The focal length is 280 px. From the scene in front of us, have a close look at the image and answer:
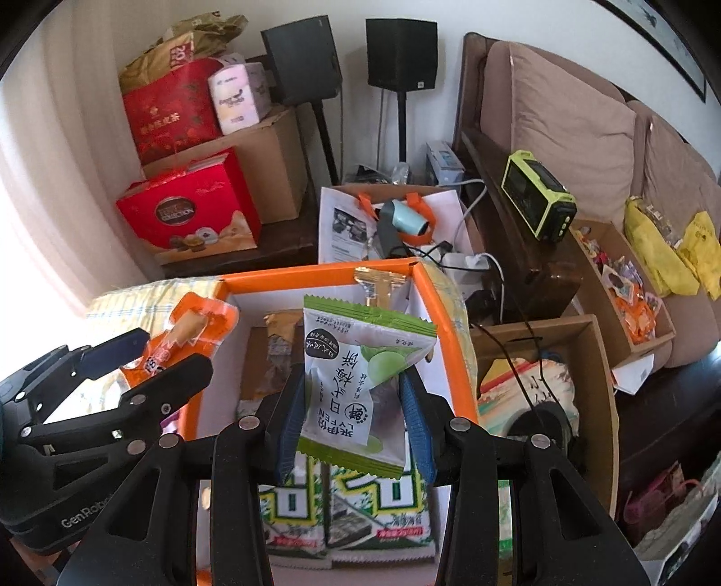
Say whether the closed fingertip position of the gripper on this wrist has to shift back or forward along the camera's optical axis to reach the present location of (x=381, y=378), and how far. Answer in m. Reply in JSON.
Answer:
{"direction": "back", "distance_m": 0.021}

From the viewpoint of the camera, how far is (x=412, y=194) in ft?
2.080

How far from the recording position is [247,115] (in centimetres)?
48.4

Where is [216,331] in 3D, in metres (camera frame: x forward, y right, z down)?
(0.136, -0.073, 0.017)

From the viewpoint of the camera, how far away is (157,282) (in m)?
0.337

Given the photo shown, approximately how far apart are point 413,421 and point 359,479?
124 millimetres

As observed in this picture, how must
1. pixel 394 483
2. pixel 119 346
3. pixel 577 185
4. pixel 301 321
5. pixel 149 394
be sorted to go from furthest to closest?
pixel 577 185, pixel 301 321, pixel 394 483, pixel 119 346, pixel 149 394

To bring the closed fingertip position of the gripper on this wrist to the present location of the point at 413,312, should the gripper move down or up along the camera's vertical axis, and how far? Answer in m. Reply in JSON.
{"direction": "up", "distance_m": 0.026}

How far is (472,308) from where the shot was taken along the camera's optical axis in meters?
0.469

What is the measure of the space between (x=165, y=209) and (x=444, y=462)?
671 millimetres

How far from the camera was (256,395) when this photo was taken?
228 millimetres

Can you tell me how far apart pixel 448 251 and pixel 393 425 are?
21.44 inches

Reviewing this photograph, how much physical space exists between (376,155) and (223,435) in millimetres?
971

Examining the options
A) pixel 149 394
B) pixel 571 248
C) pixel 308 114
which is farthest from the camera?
pixel 308 114

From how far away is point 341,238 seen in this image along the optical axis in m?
0.567

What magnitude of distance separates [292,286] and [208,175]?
0.403m

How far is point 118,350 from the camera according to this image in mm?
124

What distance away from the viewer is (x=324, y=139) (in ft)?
2.227

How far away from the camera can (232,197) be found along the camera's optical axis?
1.673 feet

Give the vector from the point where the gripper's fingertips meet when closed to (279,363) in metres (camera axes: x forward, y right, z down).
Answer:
(0.096, -0.064, 0.018)

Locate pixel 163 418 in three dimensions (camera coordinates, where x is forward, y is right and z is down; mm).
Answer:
(87, -78, 49)

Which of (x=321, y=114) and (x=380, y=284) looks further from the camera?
(x=321, y=114)

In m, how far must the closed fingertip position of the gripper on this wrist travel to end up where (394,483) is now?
0.108

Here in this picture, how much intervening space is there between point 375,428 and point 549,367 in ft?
1.271

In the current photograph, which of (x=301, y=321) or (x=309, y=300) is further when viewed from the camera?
(x=301, y=321)

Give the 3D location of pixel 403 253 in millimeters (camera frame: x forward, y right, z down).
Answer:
(547, 102, -92)

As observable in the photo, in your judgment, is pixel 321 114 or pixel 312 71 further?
pixel 321 114
